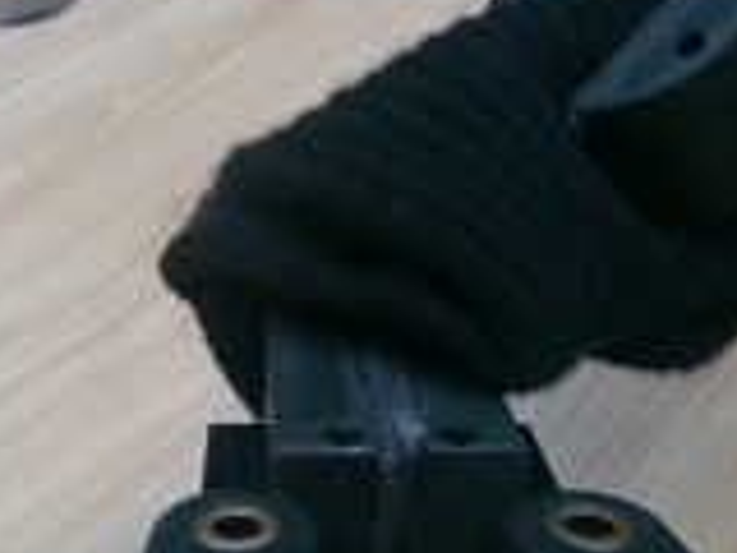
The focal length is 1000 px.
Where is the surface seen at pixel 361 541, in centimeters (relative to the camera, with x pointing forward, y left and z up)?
(8.1, 0.1, -2.2)

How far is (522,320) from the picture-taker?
99 millimetres

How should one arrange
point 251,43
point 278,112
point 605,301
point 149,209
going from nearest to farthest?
1. point 605,301
2. point 149,209
3. point 278,112
4. point 251,43

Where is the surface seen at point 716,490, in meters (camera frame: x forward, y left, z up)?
(0.240, -0.080, -0.050)

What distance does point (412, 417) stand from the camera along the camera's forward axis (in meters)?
0.085

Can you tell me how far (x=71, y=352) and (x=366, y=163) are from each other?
0.198 m

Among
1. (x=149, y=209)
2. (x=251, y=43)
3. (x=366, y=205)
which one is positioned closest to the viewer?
(x=366, y=205)

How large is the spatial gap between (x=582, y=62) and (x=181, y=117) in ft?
0.945

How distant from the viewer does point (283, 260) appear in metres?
0.104

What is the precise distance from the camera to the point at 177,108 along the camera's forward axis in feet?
1.227

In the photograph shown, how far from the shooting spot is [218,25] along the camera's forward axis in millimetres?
423

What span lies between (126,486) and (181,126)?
0.535 feet

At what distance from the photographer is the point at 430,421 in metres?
0.085

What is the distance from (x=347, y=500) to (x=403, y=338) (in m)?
0.023

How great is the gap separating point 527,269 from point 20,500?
182 millimetres

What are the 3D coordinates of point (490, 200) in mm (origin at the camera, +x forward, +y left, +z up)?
(98, -11, 7)

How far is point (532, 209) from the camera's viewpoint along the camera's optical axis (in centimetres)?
9.9

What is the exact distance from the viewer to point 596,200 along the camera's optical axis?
10.4cm

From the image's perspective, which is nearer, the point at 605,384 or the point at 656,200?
the point at 656,200

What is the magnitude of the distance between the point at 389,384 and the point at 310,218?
0.022 metres

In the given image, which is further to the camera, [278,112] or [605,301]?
[278,112]

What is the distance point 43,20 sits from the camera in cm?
43.3

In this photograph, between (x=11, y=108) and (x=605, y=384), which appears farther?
(x=11, y=108)
